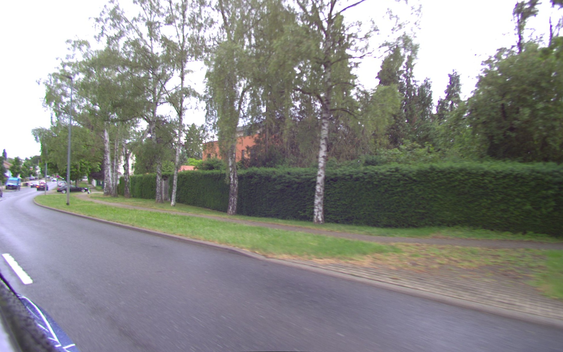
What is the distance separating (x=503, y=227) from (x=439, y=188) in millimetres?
2321

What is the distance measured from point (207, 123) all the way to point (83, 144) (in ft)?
103

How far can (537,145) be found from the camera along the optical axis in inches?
545

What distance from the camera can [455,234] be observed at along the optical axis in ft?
30.9

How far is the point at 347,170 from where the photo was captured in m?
14.7

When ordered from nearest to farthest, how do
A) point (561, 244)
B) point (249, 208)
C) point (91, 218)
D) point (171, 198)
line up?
point (561, 244)
point (91, 218)
point (249, 208)
point (171, 198)

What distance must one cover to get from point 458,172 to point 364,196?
12.2ft

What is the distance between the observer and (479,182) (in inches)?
414

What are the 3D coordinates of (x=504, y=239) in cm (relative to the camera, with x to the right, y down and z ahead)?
(672, 185, 864)

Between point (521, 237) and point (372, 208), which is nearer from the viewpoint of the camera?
point (521, 237)

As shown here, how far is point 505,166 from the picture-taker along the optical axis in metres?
10.1

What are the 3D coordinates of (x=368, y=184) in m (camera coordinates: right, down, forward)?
(4.04, 0.43, 12.98)

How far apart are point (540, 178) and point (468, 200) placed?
6.96ft

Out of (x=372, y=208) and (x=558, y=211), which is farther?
(x=372, y=208)

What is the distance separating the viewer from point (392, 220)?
12.5 m

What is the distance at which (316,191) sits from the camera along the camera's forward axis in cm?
1466

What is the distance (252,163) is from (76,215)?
11538 millimetres

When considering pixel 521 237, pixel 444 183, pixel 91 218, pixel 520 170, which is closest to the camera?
pixel 521 237

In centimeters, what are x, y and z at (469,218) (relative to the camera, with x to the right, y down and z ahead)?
(700, 156, 1066)

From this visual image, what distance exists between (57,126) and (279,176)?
1278 inches

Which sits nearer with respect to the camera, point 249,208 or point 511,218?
point 511,218

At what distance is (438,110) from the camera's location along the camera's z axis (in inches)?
1704

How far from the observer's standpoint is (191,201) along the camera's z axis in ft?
74.7
